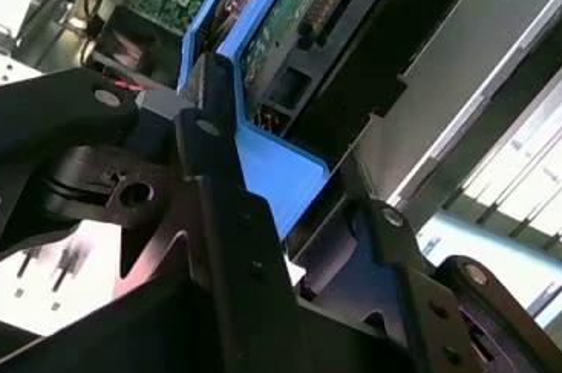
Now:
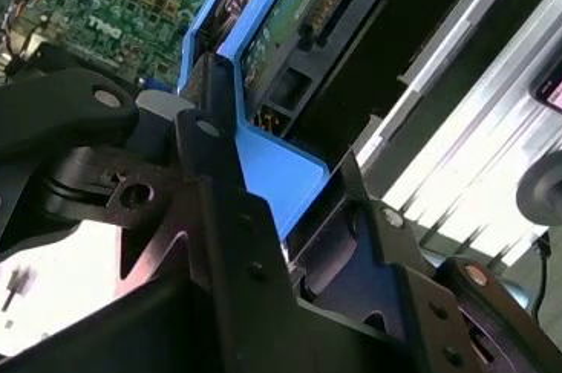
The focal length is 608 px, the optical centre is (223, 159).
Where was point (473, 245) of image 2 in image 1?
[533, 224]
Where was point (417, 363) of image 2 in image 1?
on the gripper
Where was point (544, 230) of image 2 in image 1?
out of view
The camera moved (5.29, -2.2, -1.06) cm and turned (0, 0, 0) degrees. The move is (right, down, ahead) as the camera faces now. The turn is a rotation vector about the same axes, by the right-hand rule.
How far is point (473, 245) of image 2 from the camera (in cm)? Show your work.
Match in image 1: (533, 224)
Lens distortion: small
With the camera's turn undone = (533, 224) rotated by (0, 0, 0) degrees = (533, 224)
Parallax in x = 533 - 473 = 60 px
Pixels from centre = 533 - 223 = 310 px
Depth = (focal length * move right - pixels from centre * move ahead) / parallax = (608 * 5.29 - 310 * (-1.06)) / 60 = (3216.32 - (-328.6)) / 60 = 3544.92 / 60 = 59.1 cm
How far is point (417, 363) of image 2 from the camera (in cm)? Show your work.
Match in image 1: it moves with the camera, so can't triangulate
Depth ≈ 8.4 cm
